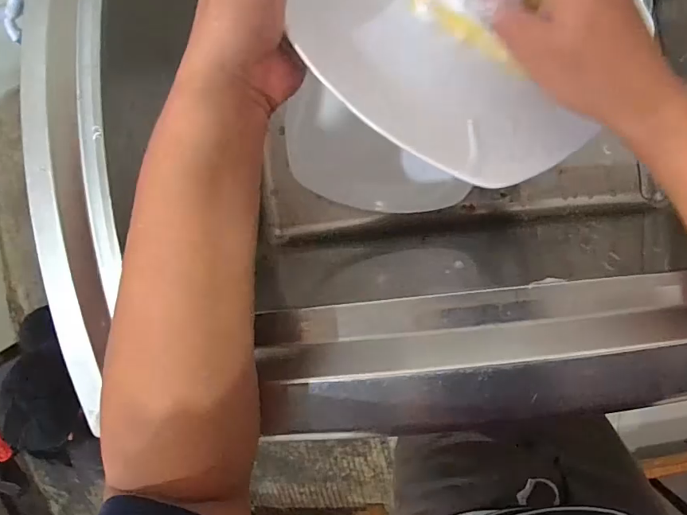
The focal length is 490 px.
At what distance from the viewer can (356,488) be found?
4.770 ft

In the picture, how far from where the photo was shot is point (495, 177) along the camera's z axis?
9.55 inches

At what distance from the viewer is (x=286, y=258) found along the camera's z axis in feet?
1.944

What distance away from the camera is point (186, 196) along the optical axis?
0.227m

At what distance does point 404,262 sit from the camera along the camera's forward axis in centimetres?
55.6

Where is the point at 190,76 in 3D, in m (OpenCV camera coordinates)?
(-0.075, -0.082, 0.210)

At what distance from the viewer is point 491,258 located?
1.764 ft

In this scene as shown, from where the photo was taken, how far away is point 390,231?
55.9 centimetres

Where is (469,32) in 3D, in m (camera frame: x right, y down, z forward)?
(0.067, -0.136, 0.265)

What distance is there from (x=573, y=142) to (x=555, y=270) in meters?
0.304

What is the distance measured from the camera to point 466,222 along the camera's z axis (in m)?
0.542

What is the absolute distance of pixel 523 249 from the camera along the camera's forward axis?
531 mm

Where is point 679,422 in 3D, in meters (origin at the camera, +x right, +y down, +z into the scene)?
(0.917, 0.464, 1.072)
